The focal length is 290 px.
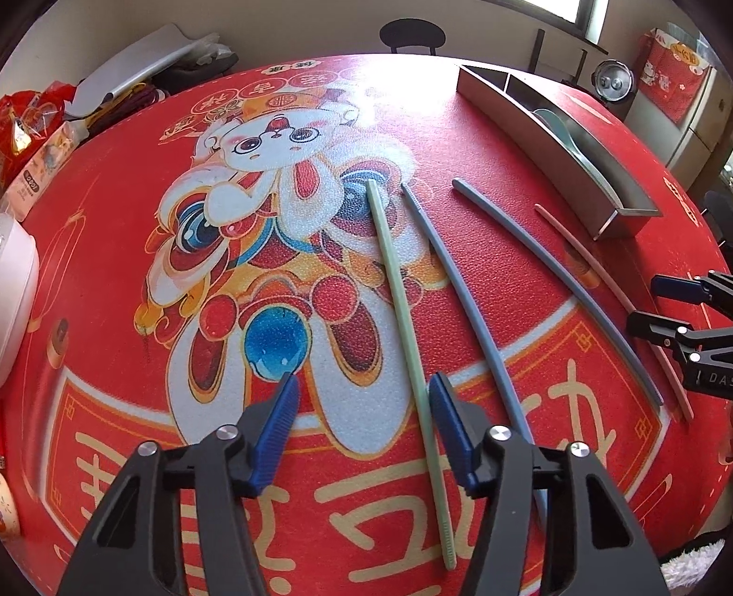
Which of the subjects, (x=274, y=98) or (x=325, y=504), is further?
(x=274, y=98)

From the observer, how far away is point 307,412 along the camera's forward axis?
12.1cm

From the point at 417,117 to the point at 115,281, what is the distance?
30.7 cm

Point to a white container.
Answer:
[8, 291]

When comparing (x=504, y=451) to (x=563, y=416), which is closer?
(x=504, y=451)

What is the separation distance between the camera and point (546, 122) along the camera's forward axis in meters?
0.226

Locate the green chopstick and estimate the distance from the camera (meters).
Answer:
[397, 297], 0.144 meters

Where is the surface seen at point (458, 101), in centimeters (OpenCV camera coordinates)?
(11.2, -23.8, 27.8)

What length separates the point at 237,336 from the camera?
0.138m

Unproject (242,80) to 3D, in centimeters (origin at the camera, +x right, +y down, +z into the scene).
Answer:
(-20.1, -35.8, 34.0)

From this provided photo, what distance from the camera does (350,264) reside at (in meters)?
0.159

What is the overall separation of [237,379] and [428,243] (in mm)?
129

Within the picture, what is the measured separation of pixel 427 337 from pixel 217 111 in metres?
0.368

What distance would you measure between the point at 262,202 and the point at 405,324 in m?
0.130

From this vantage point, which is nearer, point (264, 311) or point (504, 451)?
point (504, 451)

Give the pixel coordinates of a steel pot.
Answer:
(613, 80)

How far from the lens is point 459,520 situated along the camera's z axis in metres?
0.096

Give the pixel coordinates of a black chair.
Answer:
(411,33)

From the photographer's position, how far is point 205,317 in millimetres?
143

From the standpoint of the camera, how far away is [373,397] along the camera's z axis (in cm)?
12.5

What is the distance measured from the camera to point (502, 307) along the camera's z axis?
5.78 inches
